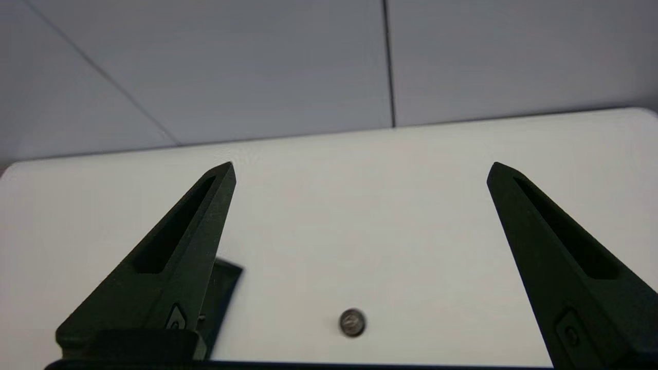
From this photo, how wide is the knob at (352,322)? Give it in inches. Maybe 1.3in.
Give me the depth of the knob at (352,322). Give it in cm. 42.1cm, roughly.
